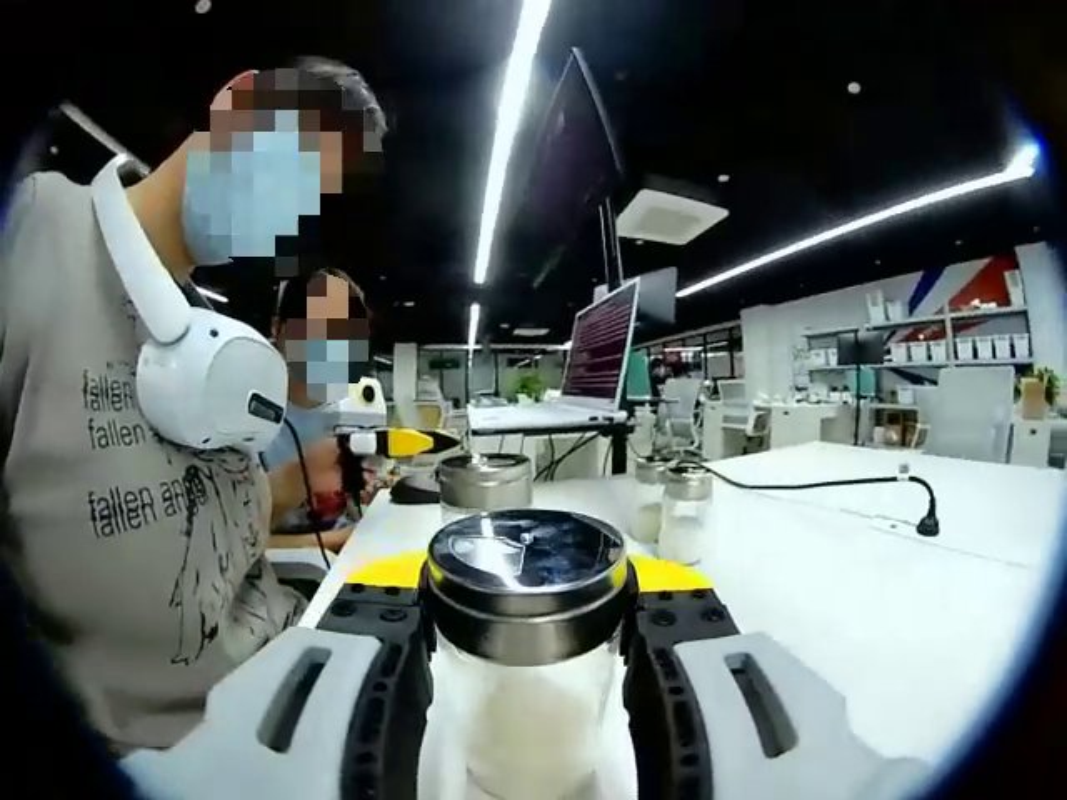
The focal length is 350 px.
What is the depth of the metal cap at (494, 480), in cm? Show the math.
Physical size ≈ 5.2 cm
Opposite edges: (441, 489), (531, 474)
Size in the image = √((531 - 441)² + (489 - 474)²) = 91 px
Depth = focal length · physical size / size in the image = 350 · 5.2 / 91 = 20.0 cm
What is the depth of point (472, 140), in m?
2.077
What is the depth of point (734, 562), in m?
0.269
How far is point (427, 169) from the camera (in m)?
2.381
